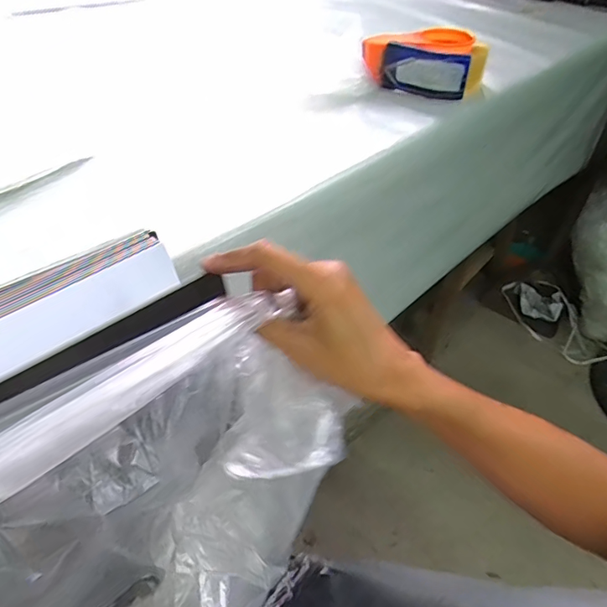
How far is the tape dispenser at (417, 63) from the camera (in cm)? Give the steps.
Edges: (361, 55), (485, 65)
Actual span ≈ 17.4 cm
Apparent span = √((485 − 361)² + (65 − 55)²) = 124 px
Focal length ≈ 480 px
Depth = focal length × actual span ÷ apparent span = 480 × 17.4 ÷ 124 = 67.4 cm
